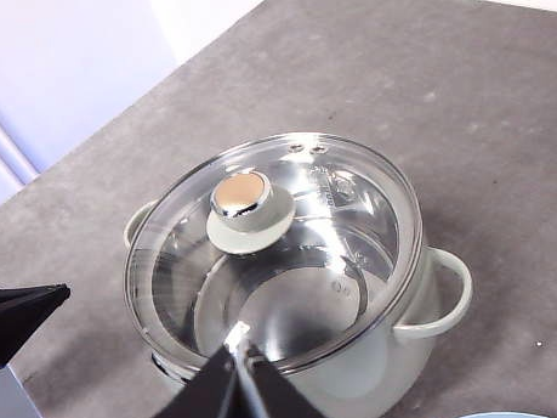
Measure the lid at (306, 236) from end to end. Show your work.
Real size ≈ 22.8 cm
Opposite edges: (137, 326), (408, 184)
Apparent size = √((408 − 137)² + (326 − 184)²) = 306 px
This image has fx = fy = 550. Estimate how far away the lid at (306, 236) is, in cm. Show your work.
Depth = focal length × real size ÷ apparent size = 550 × 22.8 ÷ 306 = 41.0 cm
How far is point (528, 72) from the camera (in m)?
0.64
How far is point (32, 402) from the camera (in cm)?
57.5
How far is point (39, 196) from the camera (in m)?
0.81
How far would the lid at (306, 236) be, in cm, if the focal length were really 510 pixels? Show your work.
Depth = focal length × real size ÷ apparent size = 510 × 22.8 ÷ 306 = 38.0 cm
